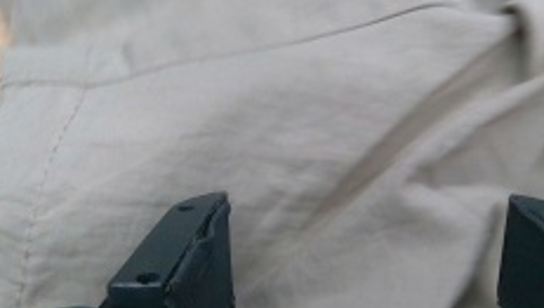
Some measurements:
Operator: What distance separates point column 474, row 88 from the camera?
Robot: 10.9 centimetres
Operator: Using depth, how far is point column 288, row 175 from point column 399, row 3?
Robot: 5.1 centimetres
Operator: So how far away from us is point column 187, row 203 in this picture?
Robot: 9.4 centimetres
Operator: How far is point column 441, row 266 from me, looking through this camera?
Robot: 9.3 centimetres
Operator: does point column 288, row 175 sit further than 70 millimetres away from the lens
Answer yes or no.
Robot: yes
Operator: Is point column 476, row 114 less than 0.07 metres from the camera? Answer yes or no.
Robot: no
